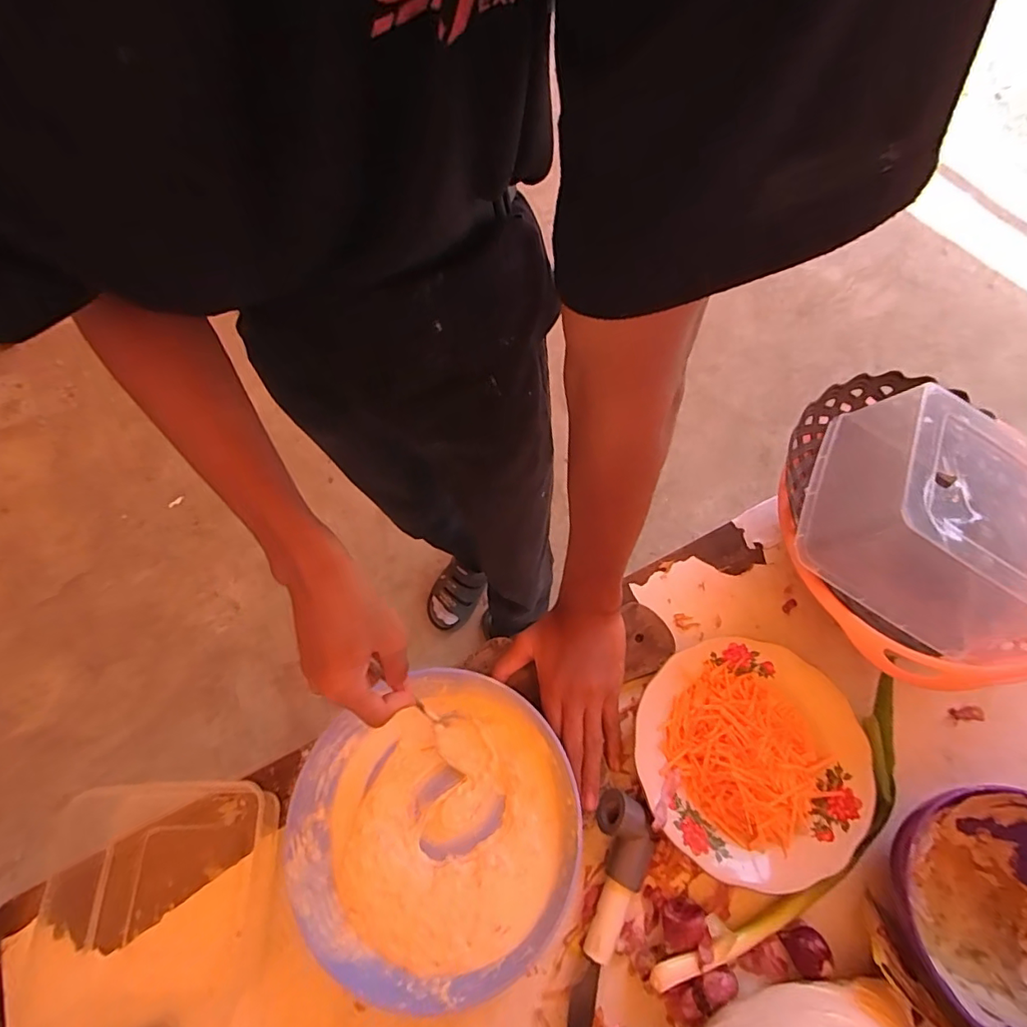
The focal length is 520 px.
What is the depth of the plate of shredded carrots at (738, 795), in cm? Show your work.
Edges: (757, 641), (759, 893)
Physical size ≈ 20.6 cm
Size in the image = √((759 − 757)² + (893 − 641)²) = 252 px
Depth = focal length × physical size / size in the image = 520 × 20.6 / 252 = 42.5 cm
